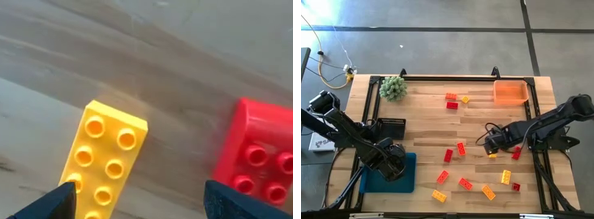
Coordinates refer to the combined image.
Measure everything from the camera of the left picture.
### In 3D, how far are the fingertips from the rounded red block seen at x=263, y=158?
That's about 6.2 cm.

